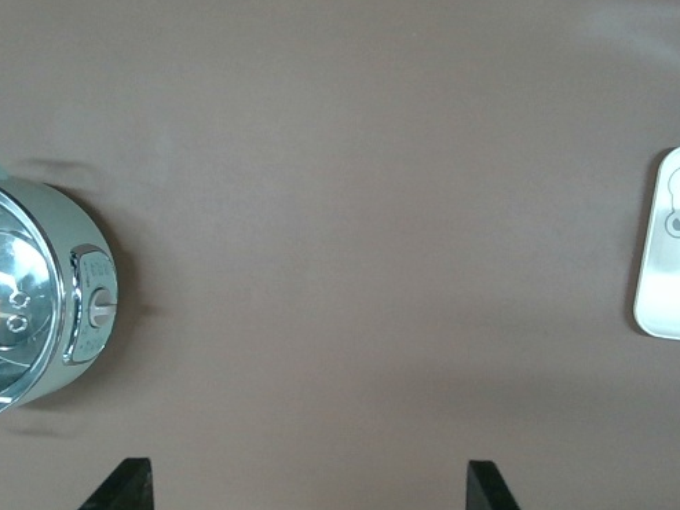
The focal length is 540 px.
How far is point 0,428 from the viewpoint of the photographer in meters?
0.625

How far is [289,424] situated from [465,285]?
264mm

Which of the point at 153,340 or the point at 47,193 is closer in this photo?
the point at 47,193

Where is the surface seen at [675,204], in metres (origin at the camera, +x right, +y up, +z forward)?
(0.384, 0.058, 0.609)

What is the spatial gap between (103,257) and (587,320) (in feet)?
1.788

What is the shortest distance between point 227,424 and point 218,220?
0.240 meters

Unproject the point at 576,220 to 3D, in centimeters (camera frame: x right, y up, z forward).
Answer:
(27.3, 3.9, 61.6)

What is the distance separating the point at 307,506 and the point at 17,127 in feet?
1.834

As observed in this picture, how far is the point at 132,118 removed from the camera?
24.38 inches

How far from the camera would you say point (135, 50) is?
2.029 feet

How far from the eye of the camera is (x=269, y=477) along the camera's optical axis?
62.3 centimetres

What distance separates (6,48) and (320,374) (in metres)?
0.518

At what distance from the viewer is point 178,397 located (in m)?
0.623

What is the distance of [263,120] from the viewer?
618 mm

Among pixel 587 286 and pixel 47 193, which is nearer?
pixel 47 193

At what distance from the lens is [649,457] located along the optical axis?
2.028ft

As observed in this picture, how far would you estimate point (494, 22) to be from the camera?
0.614 meters

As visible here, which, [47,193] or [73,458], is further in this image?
[73,458]

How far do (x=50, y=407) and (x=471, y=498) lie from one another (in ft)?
2.061

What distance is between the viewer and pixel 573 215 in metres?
0.616

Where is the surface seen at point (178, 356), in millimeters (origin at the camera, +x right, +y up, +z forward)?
(-190, -120, 622)
